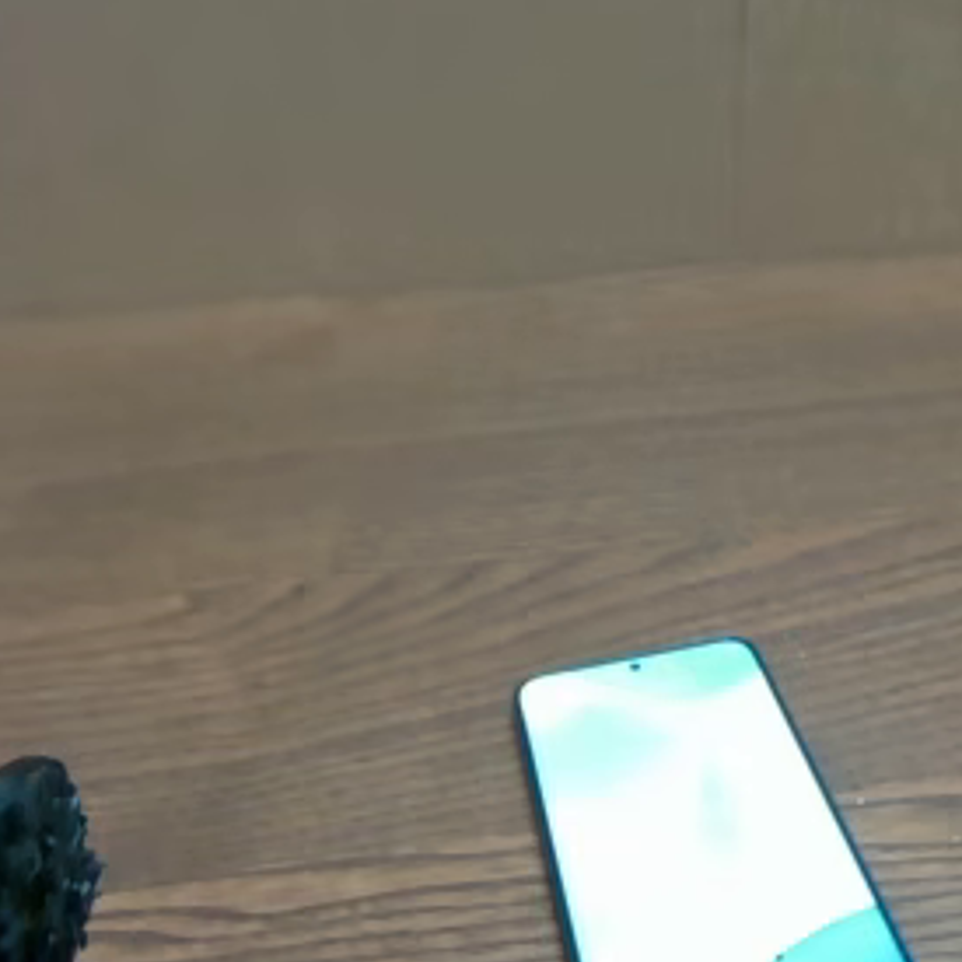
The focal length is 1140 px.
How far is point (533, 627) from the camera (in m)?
0.378
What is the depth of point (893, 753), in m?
0.327
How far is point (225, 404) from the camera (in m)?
0.515
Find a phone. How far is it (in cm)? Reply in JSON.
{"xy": [729, 932], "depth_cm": 26.8}
